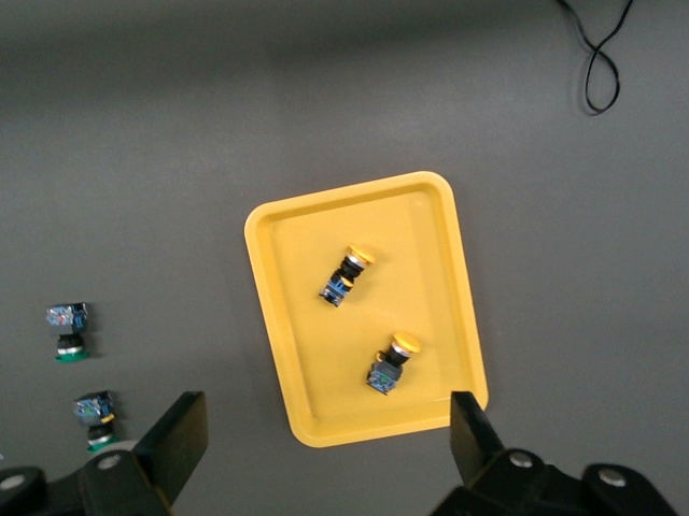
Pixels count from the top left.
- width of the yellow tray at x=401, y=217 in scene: 26.4 cm
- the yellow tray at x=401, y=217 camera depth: 54.4 cm
